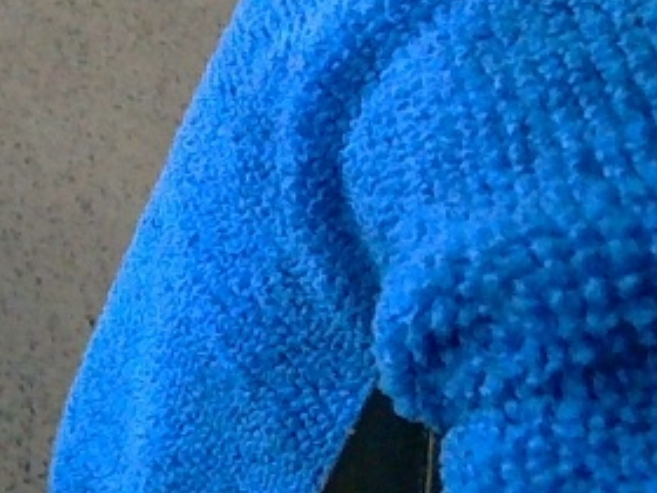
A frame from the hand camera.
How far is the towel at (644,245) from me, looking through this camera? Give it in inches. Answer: 2.3 inches or so.
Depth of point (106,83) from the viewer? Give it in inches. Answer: 15.9 inches or so.
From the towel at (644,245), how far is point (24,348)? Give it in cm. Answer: I get 31.1 centimetres.
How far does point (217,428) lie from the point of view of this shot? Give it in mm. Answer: 121 millimetres from the camera.
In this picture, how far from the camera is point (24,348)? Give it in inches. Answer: It's about 13.4 inches away.
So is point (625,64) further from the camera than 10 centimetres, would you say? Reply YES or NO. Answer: NO
